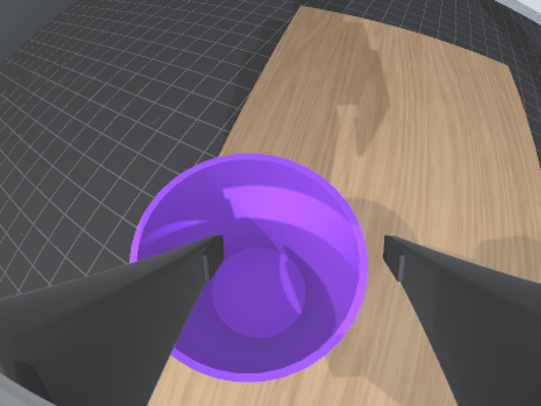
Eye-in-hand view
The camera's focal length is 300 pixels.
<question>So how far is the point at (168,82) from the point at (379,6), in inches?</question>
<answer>11.5 in</answer>
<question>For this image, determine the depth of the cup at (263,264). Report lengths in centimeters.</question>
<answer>17.8 cm</answer>
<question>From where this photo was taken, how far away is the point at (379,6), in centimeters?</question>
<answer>32.6 cm</answer>
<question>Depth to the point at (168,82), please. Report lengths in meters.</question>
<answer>0.259 m</answer>
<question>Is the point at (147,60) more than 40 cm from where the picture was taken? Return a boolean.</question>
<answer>False</answer>
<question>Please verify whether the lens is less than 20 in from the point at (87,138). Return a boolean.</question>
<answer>True</answer>
